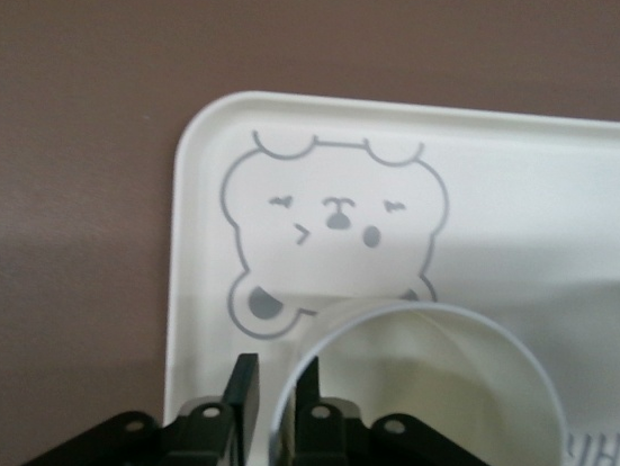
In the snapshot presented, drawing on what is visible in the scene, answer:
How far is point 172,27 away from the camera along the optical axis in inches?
7.55

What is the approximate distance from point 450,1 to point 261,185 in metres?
0.130

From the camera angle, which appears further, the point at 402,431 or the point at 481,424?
the point at 481,424

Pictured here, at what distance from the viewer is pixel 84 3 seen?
0.187 m

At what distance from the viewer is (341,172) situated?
0.197 metres

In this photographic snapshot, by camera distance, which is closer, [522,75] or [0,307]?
[0,307]

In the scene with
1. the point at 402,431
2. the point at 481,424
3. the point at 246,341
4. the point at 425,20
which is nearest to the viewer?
the point at 402,431

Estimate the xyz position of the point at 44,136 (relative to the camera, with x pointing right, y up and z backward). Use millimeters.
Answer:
(-113, 41, -182)

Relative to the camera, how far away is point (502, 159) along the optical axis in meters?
0.210

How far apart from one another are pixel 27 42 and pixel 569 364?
28.7 centimetres

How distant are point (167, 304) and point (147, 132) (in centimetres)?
7.5

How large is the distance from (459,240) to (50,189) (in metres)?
0.182

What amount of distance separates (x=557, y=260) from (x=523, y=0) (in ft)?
0.429

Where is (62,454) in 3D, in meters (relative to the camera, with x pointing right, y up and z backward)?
(-0.058, -0.052, -0.101)

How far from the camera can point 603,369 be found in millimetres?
213

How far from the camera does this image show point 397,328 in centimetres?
19.7

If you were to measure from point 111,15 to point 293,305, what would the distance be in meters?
0.150

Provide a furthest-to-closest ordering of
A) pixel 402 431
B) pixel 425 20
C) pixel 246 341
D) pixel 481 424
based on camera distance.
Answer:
pixel 425 20 → pixel 246 341 → pixel 481 424 → pixel 402 431

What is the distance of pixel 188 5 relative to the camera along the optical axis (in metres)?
0.193

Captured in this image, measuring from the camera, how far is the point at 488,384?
0.548ft

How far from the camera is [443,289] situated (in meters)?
0.202

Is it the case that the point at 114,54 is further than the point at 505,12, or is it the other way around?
the point at 505,12

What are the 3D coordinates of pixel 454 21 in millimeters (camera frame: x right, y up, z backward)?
(70, 103, -212)
